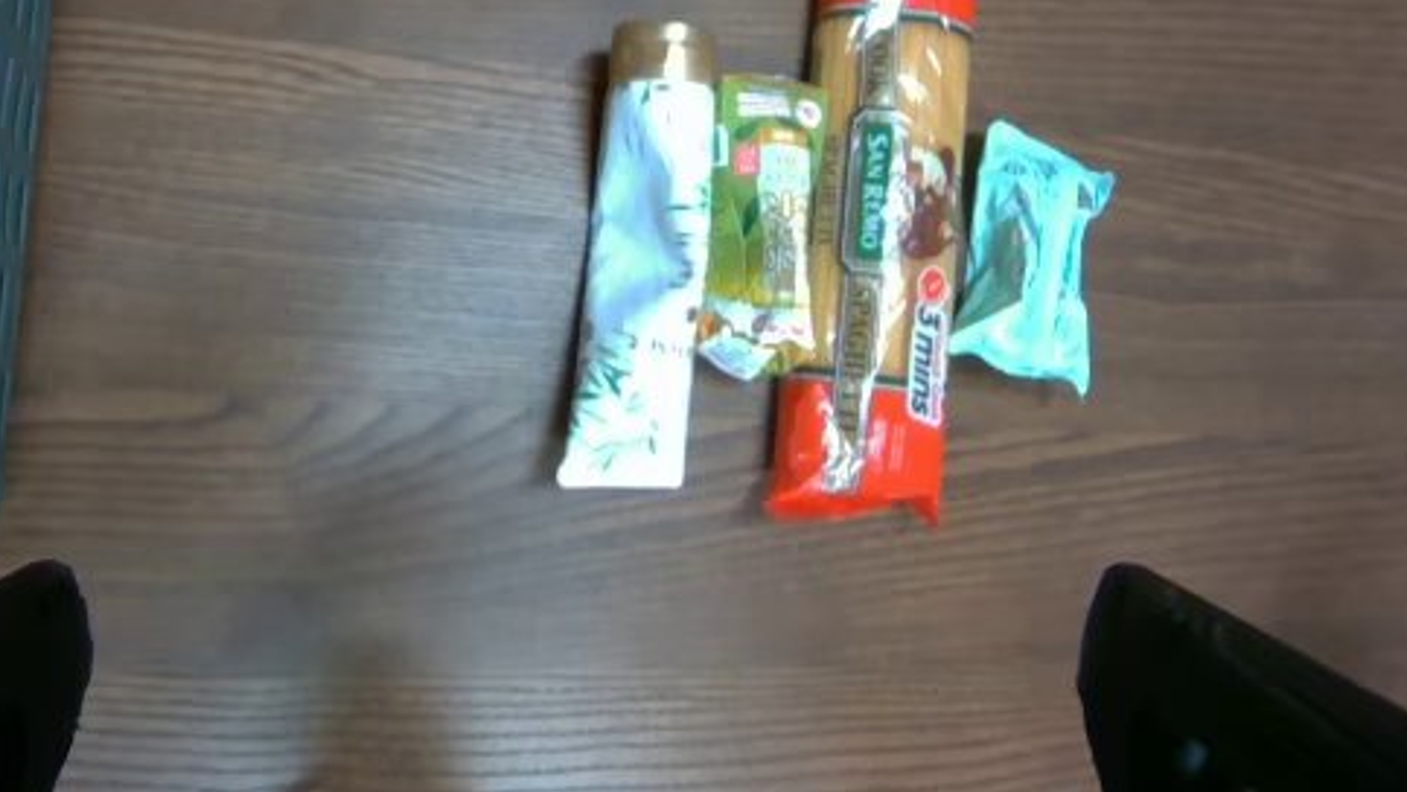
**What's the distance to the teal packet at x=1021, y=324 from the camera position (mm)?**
465 millimeters or so.

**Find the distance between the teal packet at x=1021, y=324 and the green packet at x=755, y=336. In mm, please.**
~144 millimeters

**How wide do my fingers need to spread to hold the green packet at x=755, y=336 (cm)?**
Close to 4.3 centimeters.

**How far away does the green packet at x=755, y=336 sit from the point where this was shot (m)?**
0.428 meters, roughly.

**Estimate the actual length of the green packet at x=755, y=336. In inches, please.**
Somewhere around 5.5 inches.

